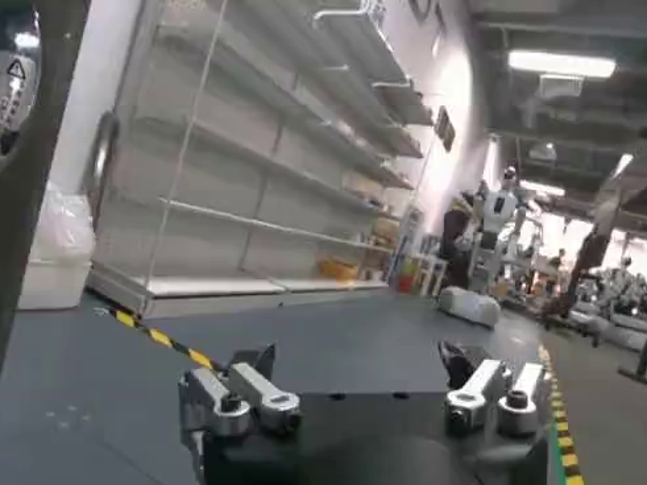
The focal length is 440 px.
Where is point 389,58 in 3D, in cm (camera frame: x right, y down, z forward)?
(41.1, -114.0, 271.2)

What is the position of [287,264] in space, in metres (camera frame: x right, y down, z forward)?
(-0.232, 0.144, 2.890)

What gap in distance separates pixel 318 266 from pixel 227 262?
43.33 inches

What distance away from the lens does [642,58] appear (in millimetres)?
4333

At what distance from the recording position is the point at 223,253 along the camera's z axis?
7.499 feet

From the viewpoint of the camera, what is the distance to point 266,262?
265.9 centimetres

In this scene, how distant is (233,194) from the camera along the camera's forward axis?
2.246 m

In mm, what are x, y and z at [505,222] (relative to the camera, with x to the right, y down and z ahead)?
(1686, -189, 3977)

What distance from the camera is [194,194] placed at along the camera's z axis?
200.5 centimetres

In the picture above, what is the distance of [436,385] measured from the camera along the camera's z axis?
73.72 inches

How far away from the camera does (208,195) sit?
82.11 inches

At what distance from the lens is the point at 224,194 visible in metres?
2.185

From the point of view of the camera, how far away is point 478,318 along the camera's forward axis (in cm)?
411.9
